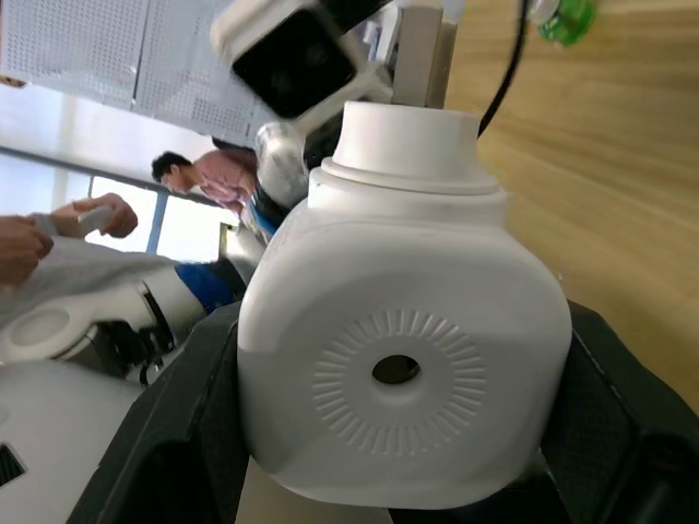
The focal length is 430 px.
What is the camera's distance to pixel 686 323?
0.886 ft

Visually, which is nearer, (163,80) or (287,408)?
(287,408)

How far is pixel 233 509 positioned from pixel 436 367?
4.4 cm

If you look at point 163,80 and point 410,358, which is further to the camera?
point 163,80

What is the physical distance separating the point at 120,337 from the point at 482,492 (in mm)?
321

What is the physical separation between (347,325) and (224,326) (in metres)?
0.025

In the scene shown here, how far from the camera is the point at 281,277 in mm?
67

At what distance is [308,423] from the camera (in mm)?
76

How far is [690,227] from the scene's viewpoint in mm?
280

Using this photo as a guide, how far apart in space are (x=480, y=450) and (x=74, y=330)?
321mm

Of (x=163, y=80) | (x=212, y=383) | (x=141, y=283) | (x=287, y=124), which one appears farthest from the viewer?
(x=163, y=80)

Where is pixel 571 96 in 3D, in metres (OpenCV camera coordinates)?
(0.213, -0.157, 0.403)

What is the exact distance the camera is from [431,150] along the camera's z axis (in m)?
0.069

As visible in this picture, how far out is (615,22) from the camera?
37.8 centimetres

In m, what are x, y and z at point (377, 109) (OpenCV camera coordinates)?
(0.005, -0.025, 0.070)

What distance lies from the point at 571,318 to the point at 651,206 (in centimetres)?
29.6

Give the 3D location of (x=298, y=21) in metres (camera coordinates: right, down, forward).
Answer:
(-0.021, -0.097, 0.172)

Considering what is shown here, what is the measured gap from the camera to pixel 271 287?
0.067 meters

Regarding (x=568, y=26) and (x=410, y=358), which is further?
(x=568, y=26)

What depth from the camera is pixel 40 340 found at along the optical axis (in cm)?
29.8

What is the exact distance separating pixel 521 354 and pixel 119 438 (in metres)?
0.062

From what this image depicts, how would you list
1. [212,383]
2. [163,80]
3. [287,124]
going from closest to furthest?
[212,383], [287,124], [163,80]

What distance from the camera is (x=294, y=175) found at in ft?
1.106
